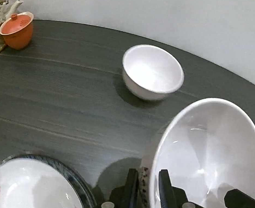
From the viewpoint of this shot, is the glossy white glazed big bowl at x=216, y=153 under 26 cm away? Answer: yes
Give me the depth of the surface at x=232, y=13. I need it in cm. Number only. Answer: 28.2
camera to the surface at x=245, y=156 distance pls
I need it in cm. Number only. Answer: 12.4
